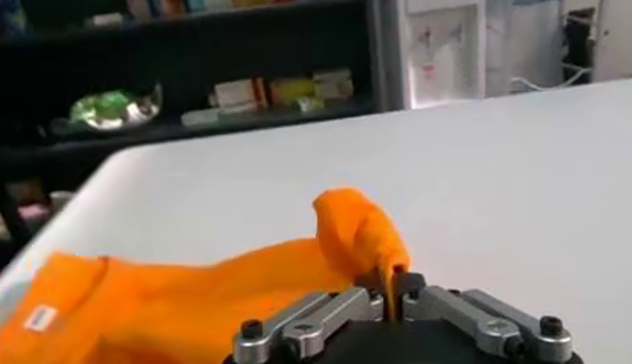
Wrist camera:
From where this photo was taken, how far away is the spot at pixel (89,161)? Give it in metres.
1.93 meters
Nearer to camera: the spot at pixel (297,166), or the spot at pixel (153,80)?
The spot at pixel (297,166)
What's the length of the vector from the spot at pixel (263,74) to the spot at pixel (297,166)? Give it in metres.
1.42 meters
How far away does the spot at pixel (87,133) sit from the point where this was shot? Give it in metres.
1.70 meters
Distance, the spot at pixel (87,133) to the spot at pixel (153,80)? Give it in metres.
0.33 meters
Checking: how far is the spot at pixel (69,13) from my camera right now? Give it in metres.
1.77 meters
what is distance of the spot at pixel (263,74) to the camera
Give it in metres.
1.85 meters
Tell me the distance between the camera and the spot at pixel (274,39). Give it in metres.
1.78 meters
